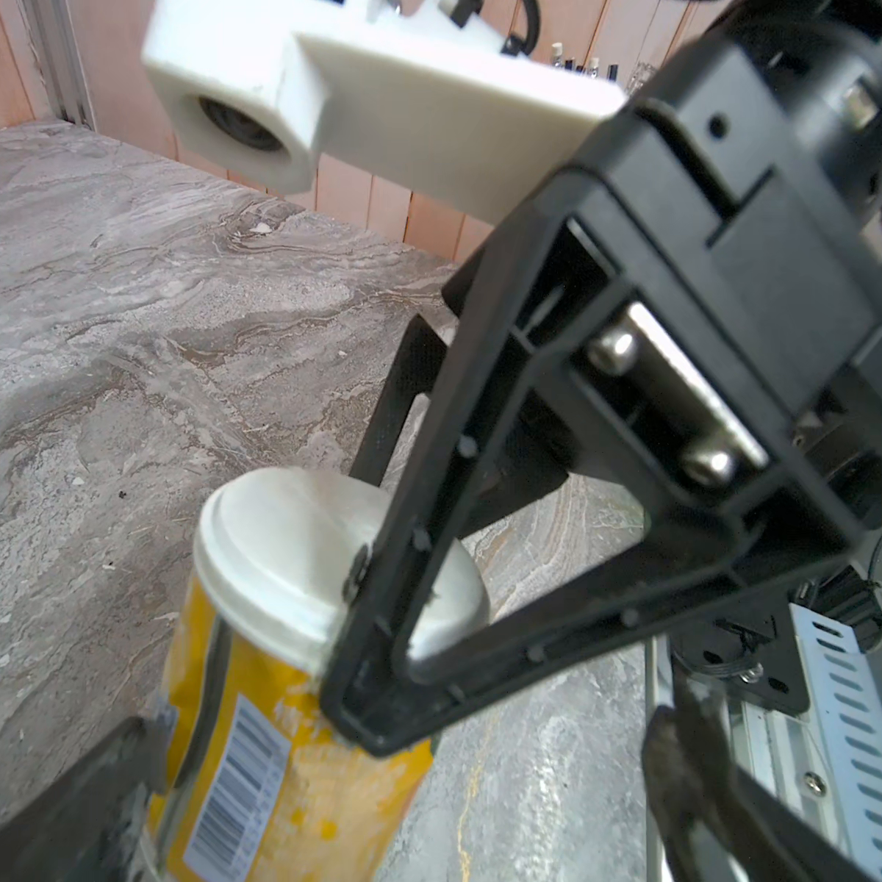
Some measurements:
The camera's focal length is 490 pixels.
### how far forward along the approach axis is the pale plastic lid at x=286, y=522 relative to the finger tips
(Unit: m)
Something like 0.027 m.

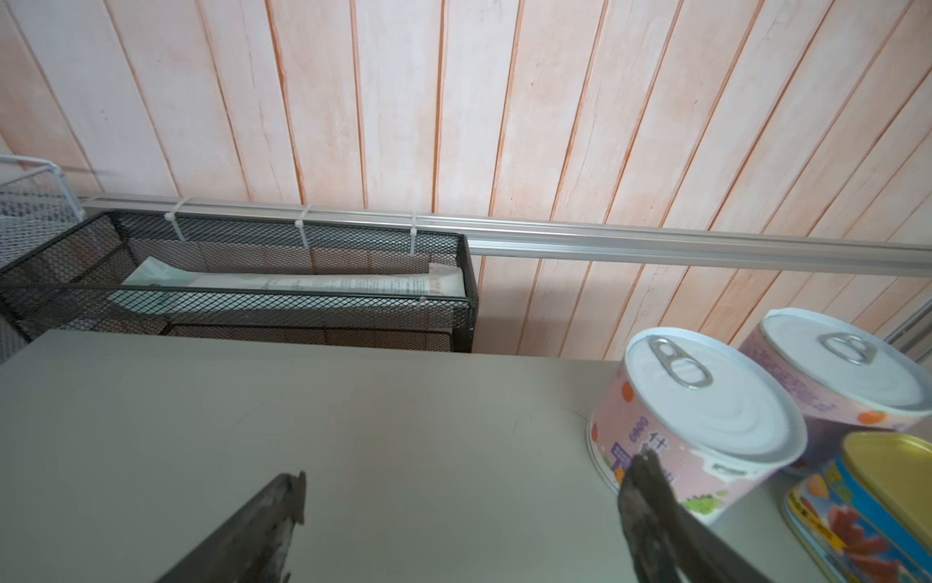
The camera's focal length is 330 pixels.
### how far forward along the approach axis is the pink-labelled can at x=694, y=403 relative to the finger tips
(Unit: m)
Something like 0.052 m.

